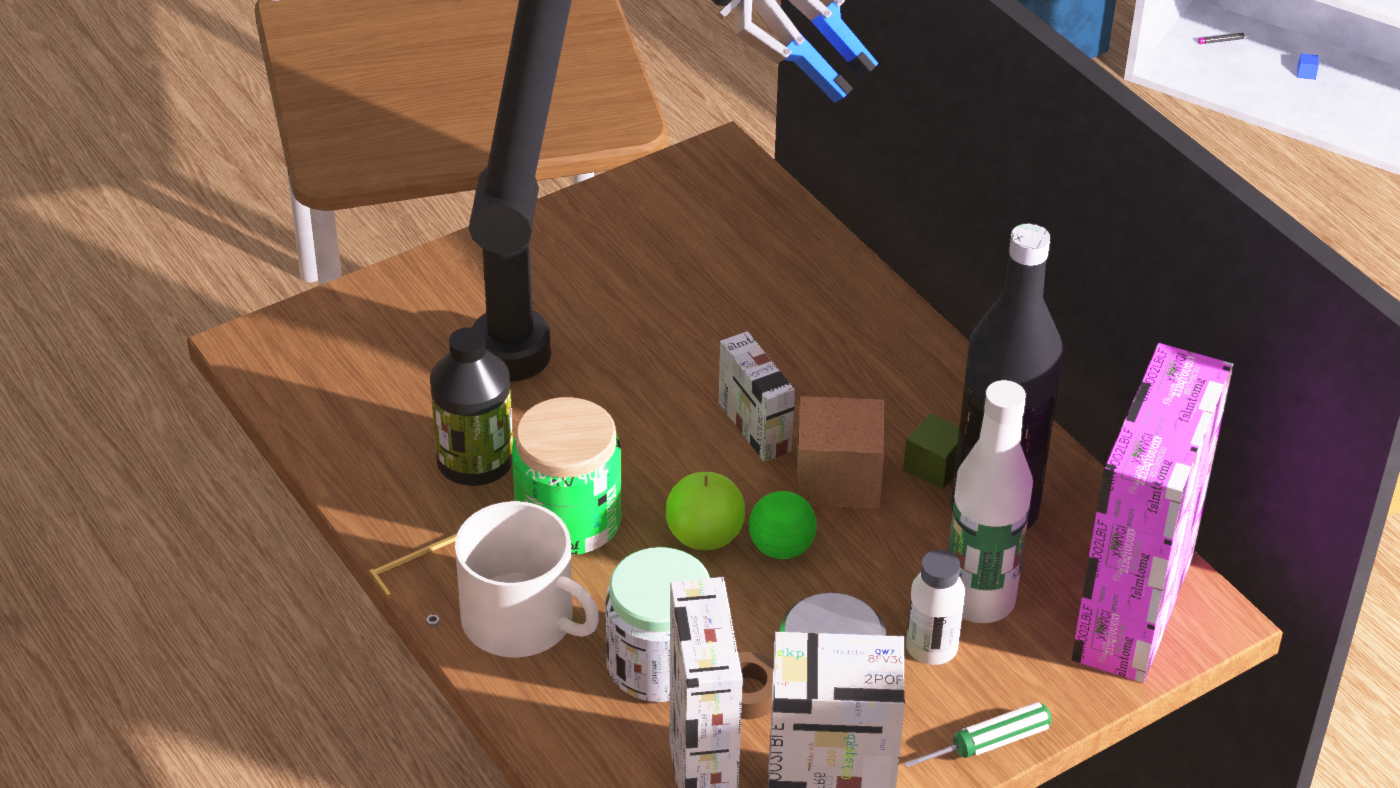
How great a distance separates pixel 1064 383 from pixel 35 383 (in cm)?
154.0

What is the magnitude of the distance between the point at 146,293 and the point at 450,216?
43.0cm

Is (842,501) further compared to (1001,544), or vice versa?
(842,501)

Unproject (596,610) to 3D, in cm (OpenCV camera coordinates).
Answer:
(-8.2, 17.1, 204.7)

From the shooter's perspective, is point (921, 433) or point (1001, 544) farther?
point (921, 433)

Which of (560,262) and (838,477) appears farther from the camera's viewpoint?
(560,262)

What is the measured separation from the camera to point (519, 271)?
2247 mm

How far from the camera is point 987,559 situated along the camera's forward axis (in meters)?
2.064

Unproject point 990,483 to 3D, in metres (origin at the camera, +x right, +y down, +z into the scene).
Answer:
(0.226, 0.070, 2.015)

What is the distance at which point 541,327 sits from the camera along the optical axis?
2.319 m

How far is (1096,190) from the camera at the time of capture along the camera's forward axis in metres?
2.211

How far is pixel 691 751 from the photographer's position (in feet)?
6.169

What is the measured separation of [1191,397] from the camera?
6.536 feet

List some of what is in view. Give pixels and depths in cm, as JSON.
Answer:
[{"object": "bottle", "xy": [992, 508], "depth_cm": 202.4}, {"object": "mug", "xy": [516, 557], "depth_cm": 213.3}]

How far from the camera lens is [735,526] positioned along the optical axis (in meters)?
2.144

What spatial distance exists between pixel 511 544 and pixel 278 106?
3.510ft

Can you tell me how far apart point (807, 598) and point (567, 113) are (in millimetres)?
1082

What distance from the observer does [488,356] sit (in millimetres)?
2166
